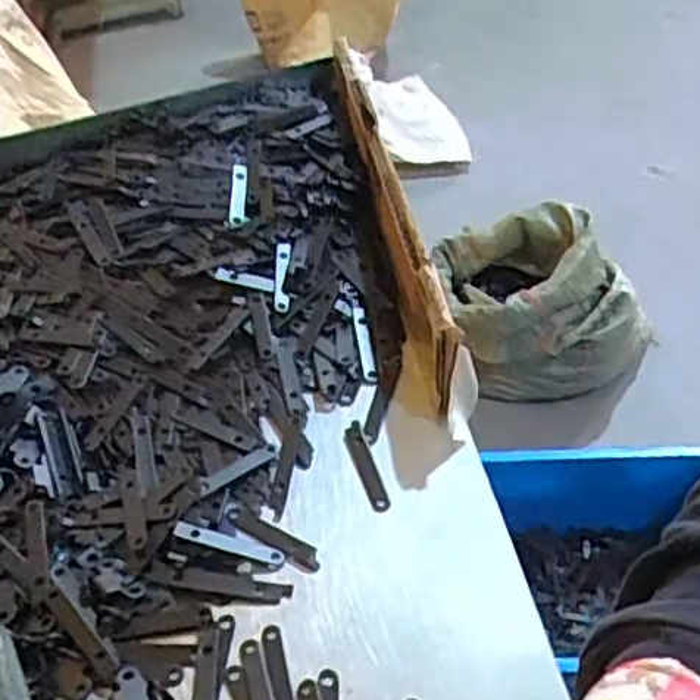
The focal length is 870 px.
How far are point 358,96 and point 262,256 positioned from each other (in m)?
0.122

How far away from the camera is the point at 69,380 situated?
0.458 metres

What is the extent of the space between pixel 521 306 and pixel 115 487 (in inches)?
39.21

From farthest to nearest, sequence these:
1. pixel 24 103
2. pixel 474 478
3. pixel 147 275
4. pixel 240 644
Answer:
pixel 24 103, pixel 147 275, pixel 474 478, pixel 240 644

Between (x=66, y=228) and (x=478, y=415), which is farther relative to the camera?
(x=478, y=415)

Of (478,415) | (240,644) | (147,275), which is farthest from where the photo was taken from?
(478,415)

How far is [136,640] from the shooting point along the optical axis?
0.360m

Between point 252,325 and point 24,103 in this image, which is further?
point 24,103

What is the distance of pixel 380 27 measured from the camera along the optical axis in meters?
2.323

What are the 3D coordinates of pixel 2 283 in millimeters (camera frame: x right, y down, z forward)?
(-205, -39, 519)

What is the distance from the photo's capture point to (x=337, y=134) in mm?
551

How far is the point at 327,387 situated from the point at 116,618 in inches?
5.90

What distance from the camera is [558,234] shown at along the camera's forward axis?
1.390m

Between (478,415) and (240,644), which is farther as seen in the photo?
(478,415)

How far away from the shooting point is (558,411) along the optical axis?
1491mm

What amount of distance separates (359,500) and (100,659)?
128mm

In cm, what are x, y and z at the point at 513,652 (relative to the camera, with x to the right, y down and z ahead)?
(6.4, 11.8, 33.7)

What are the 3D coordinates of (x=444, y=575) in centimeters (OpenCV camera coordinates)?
(4.0, 9.6, 36.7)

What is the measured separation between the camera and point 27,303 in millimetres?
497

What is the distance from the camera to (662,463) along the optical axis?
3.694 feet

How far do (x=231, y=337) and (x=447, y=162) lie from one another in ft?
5.391

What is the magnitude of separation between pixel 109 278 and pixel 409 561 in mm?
247

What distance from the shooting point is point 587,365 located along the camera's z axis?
138.6 centimetres
